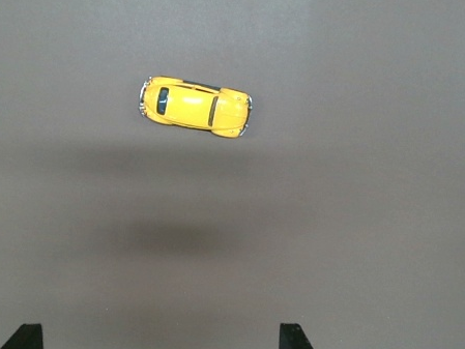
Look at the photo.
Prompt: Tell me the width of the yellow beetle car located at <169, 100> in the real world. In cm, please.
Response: 4.4 cm

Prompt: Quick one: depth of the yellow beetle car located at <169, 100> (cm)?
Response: 37.9 cm

